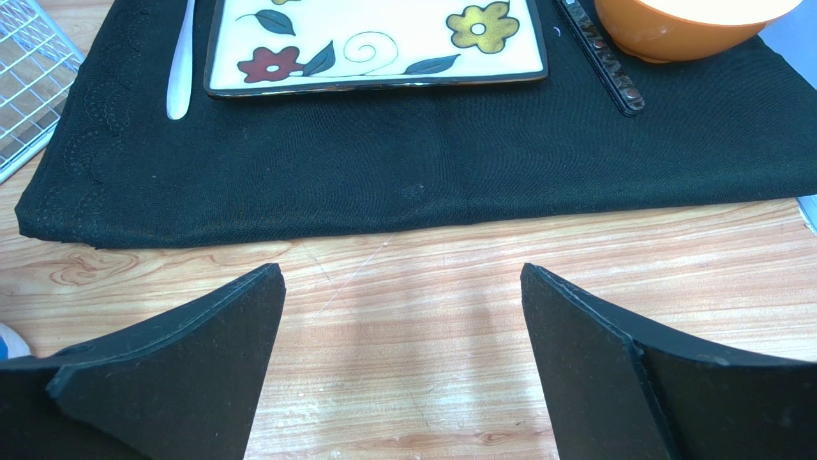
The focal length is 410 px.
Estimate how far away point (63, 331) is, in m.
0.209
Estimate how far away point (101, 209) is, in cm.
21.7
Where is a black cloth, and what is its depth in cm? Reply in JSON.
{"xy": [359, 161], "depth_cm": 23.6}
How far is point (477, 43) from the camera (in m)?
0.270
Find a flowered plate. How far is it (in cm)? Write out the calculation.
Location: (290, 45)
Edges: (209, 48), (544, 48)
Span in pixels = 544 - 209 = 335 px
Actual span: about 21.2 cm
Depth = focal length * actual span / span in pixels = 410 * 21.2 / 335 = 25.9 cm
